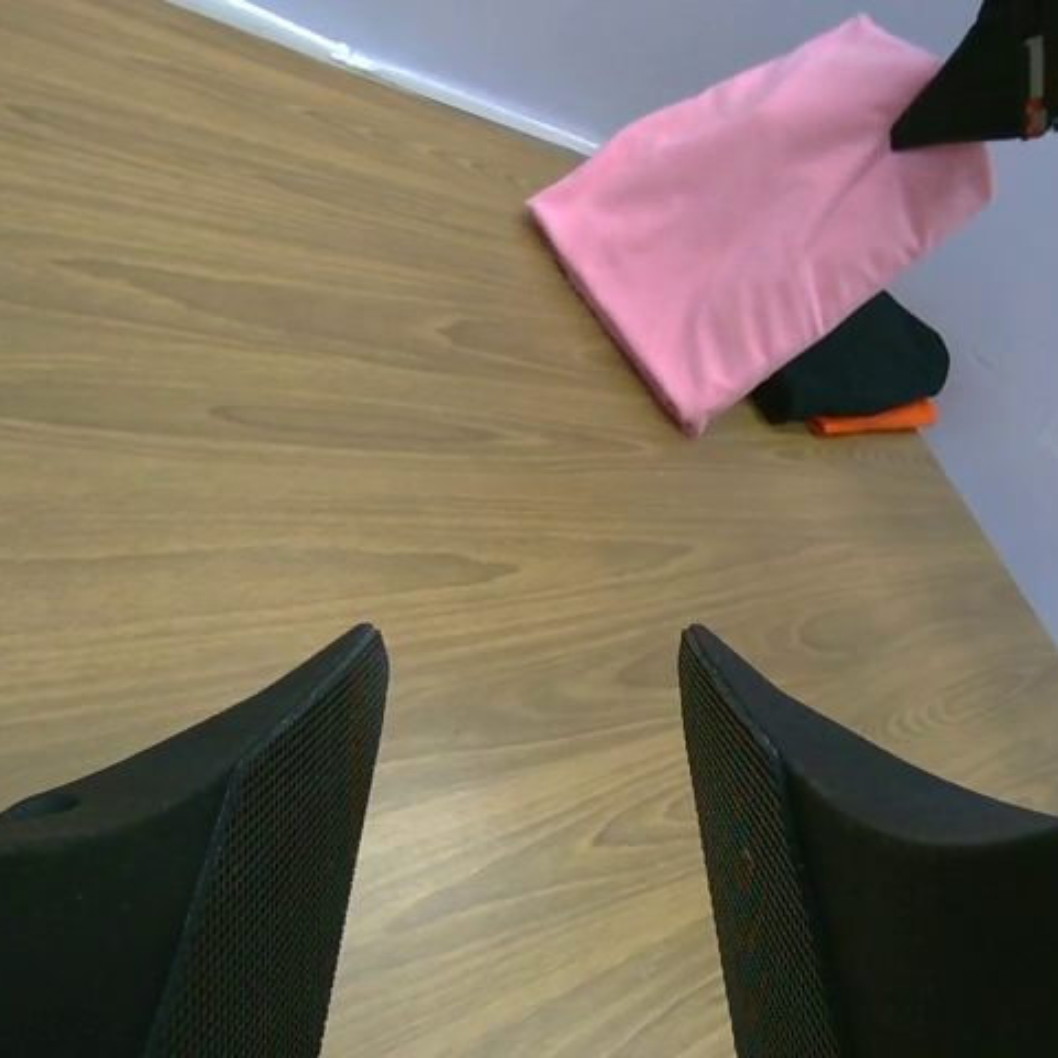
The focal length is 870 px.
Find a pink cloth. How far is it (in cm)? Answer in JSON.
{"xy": [737, 221], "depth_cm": 56.1}
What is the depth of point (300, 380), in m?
0.397
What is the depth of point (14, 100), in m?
0.386
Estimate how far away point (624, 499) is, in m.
0.496
